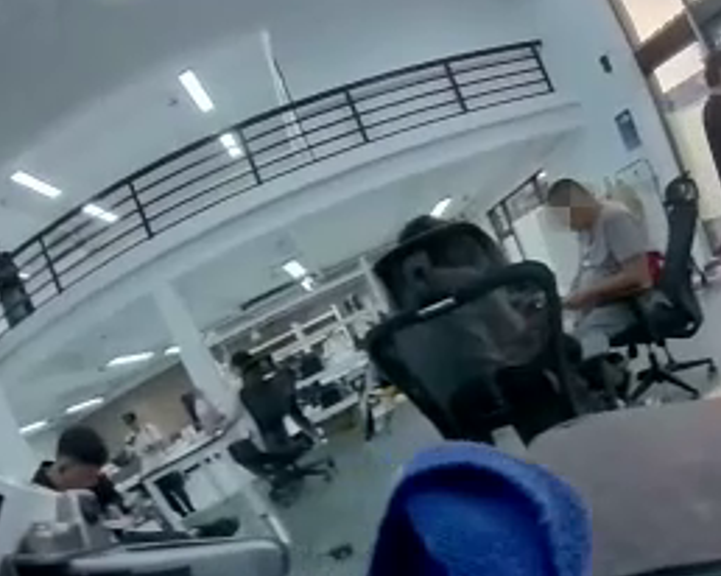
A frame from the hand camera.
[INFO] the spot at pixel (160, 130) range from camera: 5.18 m
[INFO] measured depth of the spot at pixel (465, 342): 1.02 m
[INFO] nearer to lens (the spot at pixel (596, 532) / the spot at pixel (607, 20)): the spot at pixel (596, 532)
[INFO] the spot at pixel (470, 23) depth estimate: 5.27 m
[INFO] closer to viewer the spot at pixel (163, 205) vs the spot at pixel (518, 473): the spot at pixel (518, 473)
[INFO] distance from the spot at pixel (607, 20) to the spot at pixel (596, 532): 5.59 m
